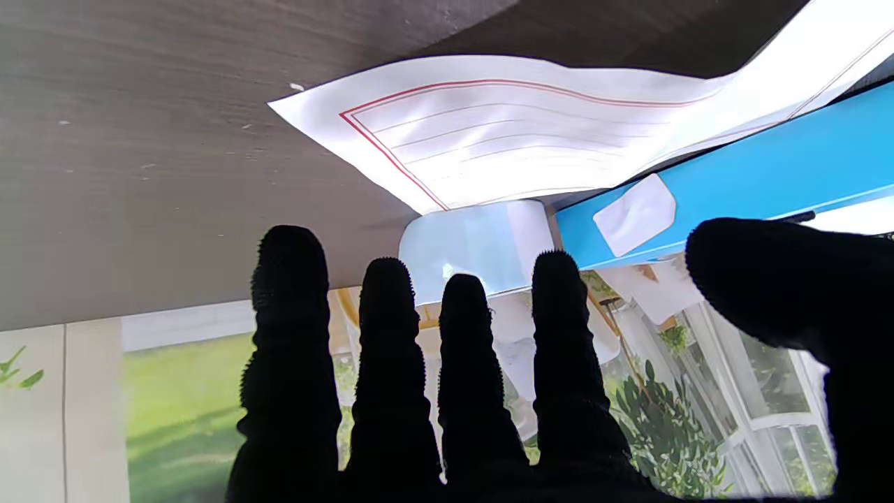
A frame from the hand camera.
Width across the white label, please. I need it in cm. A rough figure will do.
4 centimeters
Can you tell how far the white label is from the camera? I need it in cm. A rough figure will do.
Roughly 30 centimeters from the viewpoint.
